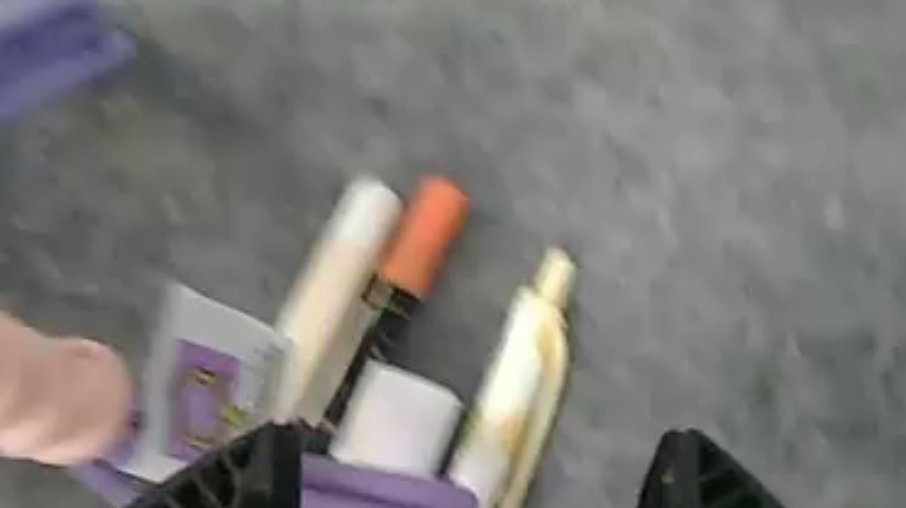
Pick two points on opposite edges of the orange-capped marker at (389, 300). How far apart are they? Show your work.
Real size ≈ 6.0 cm
Endpoints: (316, 431), (454, 184)
Size in the image = √((454 − 316)² + (431 − 184)²) = 283 px
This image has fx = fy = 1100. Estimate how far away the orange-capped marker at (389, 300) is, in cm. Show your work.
Distance from the camera = focal length × real size / size in the image = 1100 × 6.0 / 283 = 23.3 cm
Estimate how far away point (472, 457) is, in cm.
21.8
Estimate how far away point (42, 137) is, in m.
0.272
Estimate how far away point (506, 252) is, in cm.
23.9
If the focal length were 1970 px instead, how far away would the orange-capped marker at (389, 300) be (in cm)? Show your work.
Distance from the camera = focal length × real size / size in the image = 1970 × 6.0 / 283 = 41.8 cm
